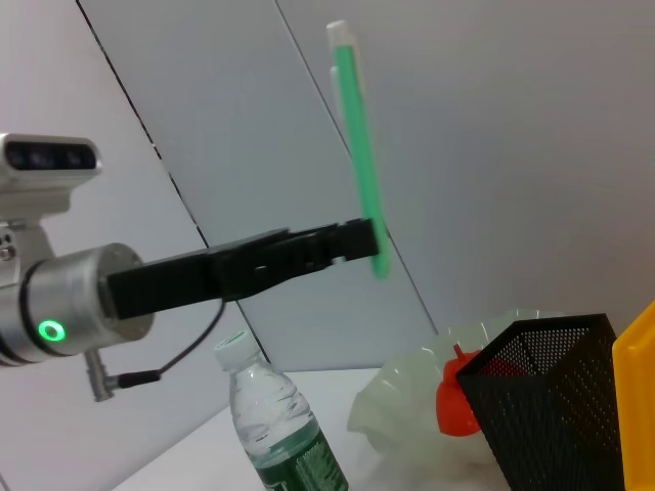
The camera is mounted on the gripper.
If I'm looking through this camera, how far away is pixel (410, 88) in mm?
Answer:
The distance between the camera and pixel (410, 88) comes out to 588mm.
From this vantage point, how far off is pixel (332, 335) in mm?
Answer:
The range from the camera to pixel (332, 335) is 868mm.
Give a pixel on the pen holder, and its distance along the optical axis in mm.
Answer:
(548, 393), 345mm
